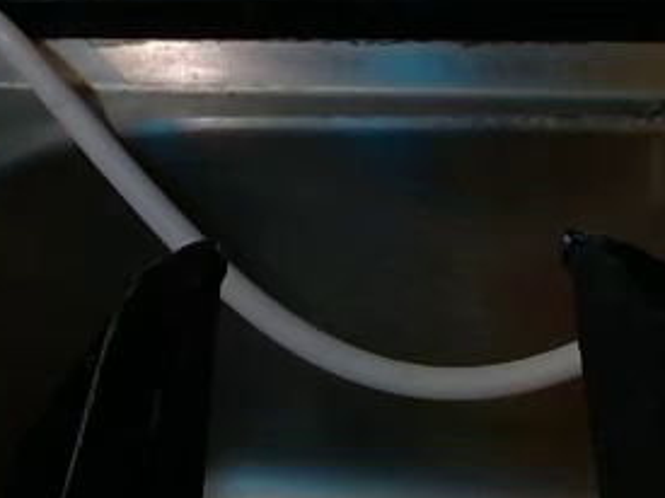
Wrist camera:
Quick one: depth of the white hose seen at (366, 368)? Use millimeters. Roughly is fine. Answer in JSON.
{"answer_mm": 327}

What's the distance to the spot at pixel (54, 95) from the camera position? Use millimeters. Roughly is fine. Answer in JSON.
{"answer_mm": 307}

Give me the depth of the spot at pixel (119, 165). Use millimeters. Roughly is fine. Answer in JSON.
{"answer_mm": 304}

